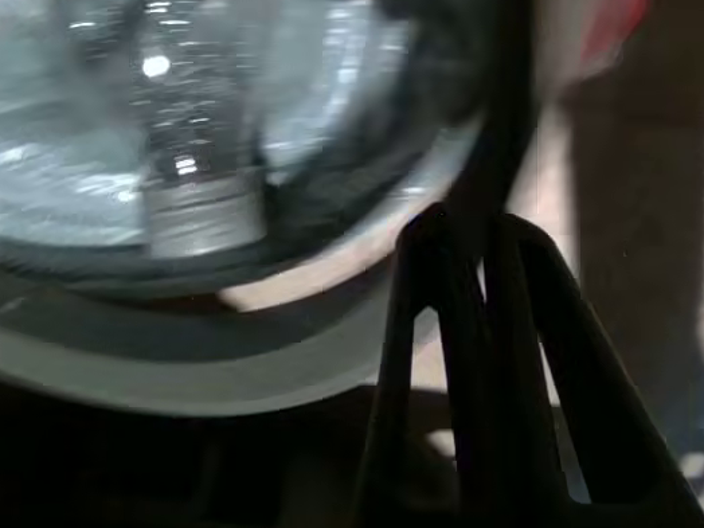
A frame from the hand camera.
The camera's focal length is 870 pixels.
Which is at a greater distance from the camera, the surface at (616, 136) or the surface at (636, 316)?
The surface at (636, 316).

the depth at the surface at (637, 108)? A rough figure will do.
52 cm.

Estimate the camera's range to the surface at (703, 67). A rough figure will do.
49 cm.

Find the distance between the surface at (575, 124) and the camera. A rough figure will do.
53 cm.

